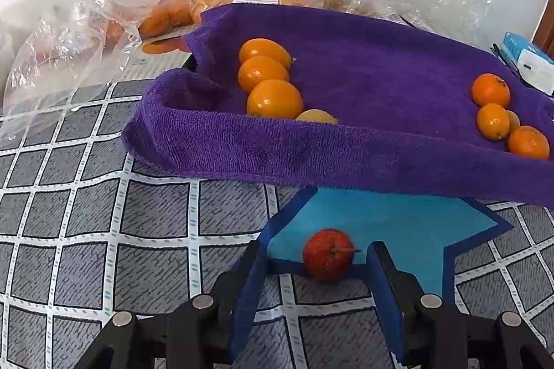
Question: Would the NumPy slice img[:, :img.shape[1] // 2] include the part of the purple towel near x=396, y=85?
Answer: No

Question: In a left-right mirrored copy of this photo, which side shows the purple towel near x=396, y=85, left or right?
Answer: Left

